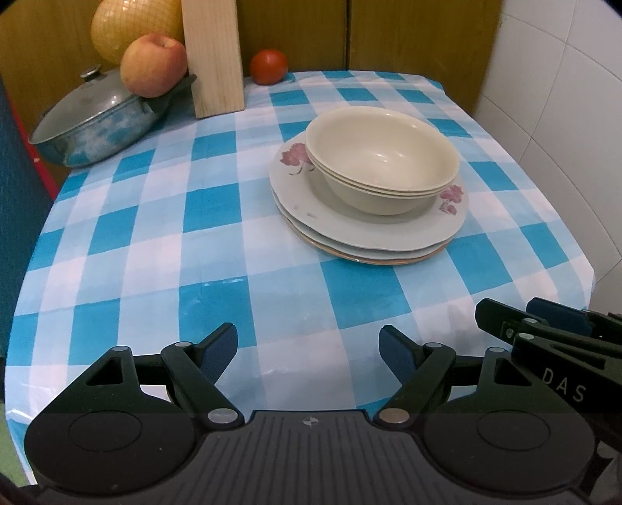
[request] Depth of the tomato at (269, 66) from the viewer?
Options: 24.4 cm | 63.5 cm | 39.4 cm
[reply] 39.4 cm
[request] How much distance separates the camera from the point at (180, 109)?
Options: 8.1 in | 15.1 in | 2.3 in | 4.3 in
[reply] 15.1 in
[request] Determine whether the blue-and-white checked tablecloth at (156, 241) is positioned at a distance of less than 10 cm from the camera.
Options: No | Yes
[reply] No
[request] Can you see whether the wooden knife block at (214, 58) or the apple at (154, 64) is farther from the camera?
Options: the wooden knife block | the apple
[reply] the wooden knife block
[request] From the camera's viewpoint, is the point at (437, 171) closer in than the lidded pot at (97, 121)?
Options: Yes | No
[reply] Yes
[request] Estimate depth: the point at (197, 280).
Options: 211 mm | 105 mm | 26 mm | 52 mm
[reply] 211 mm
